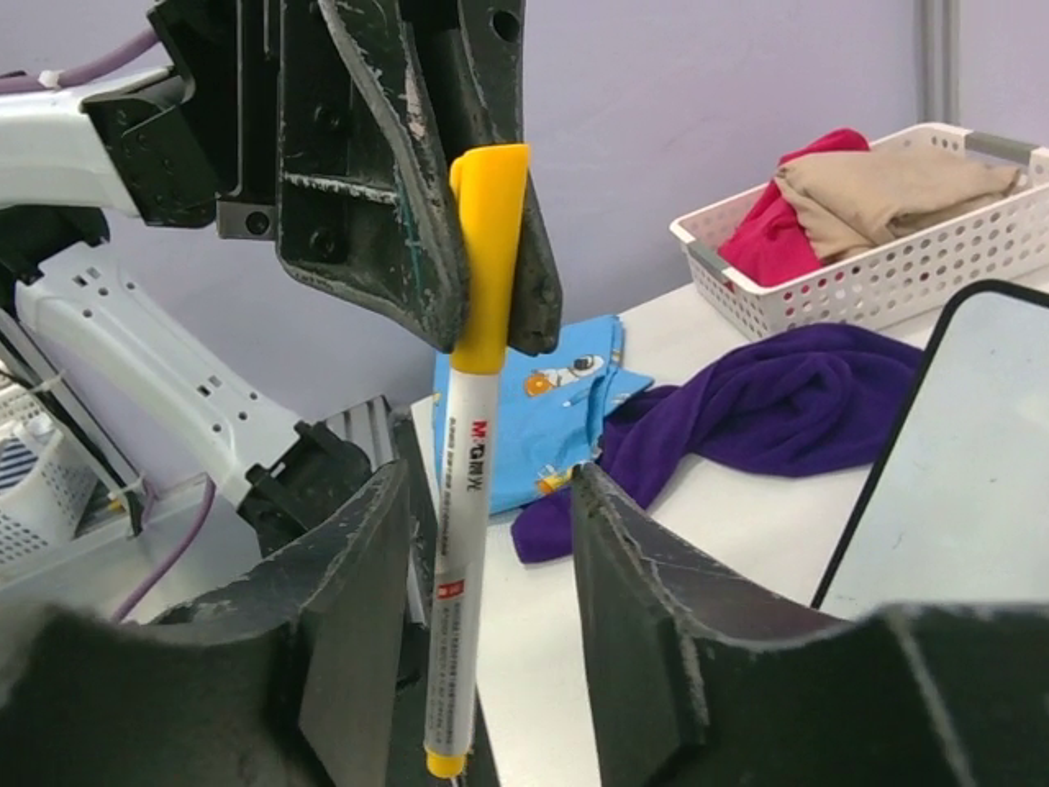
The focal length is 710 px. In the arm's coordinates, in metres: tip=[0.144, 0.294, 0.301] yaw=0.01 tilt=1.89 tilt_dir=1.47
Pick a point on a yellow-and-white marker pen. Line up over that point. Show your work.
Yellow-and-white marker pen: pixel (489, 168)
Spot straight below the gripper: (490, 475)
Offset right in the image: about 0.020 m
Offset up in the image: about 0.007 m
Image right, in the arm's axes = (cos(yaw), sin(yaw)) = (cos(0.01), sin(0.01)) = (1.000, 0.010)
Image up, in the arm's axes = (-sin(yaw), cos(yaw)) = (-0.010, 1.000)
Move = offset right * image right + offset up * image up = 0.020 * (1.000, 0.010) + 0.007 * (-0.010, 1.000) = (0.020, 0.007) m
Target = tip + move = (0.144, 0.294) + (0.020, 0.007) = (0.164, 0.301) m
Length of the move = sqrt(0.020^2 + 0.007^2) = 0.021 m
Lined up to begin with (within 0.02 m)? 0.021 >= 0.02, so no
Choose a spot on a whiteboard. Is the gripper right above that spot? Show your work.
Whiteboard: pixel (1030, 499)
Spot straight below the gripper: (490, 475)
Offset right in the image: about 0.173 m
Offset up in the image: about 0.099 m, after correcting for the viewing angle (in raw pixels, the point is below the landing spot)
Image right, in the arm's axes = (cos(yaw), sin(yaw)) = (cos(0.01), sin(0.01)) = (1.000, 0.010)
Image up, in the arm's axes = (-sin(yaw), cos(yaw)) = (-0.010, 1.000)
Move = offset right * image right + offset up * image up = 0.173 * (1.000, 0.010) + 0.099 * (-0.010, 1.000) = (0.172, 0.101) m
Target = tip + move = (0.144, 0.294) + (0.172, 0.101) = (0.316, 0.395) m
Length of the move = sqrt(0.172^2 + 0.101^2) = 0.199 m
Lined up (within 0.02 m)? 0.199 >= 0.02, so no
